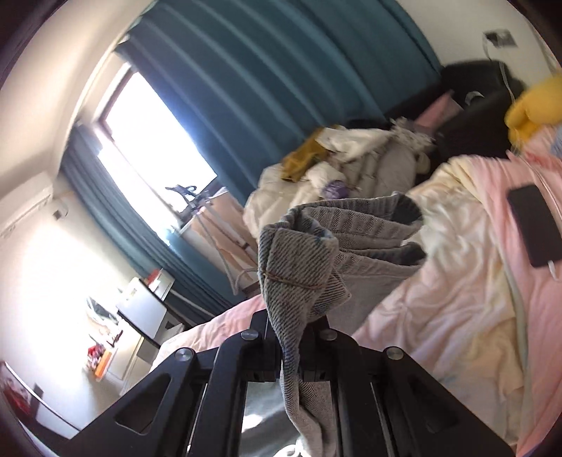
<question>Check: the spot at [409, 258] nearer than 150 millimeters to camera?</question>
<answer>Yep</answer>
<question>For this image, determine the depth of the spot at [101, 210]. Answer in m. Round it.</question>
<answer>1.45 meters</answer>
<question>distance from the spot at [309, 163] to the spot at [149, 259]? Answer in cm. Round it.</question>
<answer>167 centimeters</answer>
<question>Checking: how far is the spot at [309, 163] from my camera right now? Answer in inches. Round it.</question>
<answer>35 inches</answer>
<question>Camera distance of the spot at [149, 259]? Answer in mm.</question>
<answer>1698 millimeters</answer>
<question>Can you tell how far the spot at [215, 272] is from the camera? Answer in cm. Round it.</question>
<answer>178 centimeters</answer>
